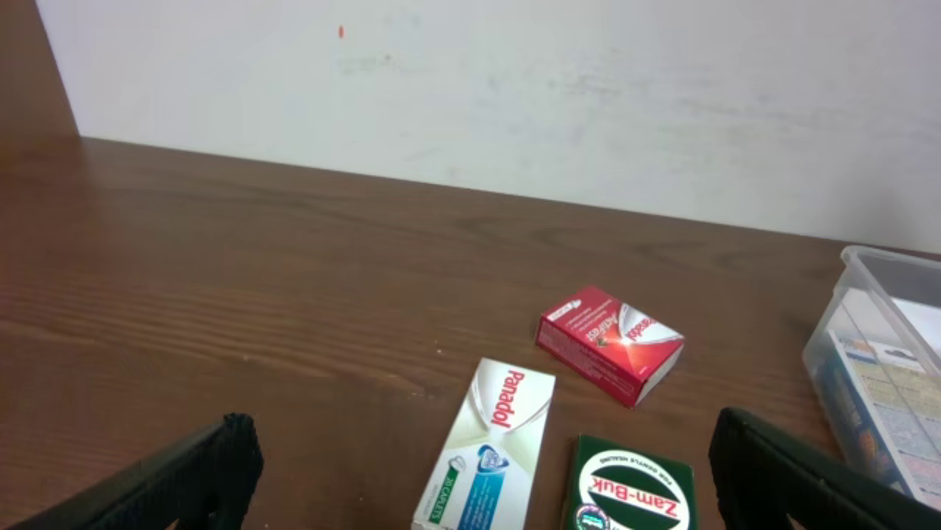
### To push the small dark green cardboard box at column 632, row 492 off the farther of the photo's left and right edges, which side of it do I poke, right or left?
Right.

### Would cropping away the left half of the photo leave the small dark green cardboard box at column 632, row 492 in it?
Yes.

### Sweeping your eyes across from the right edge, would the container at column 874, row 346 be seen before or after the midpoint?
Before.

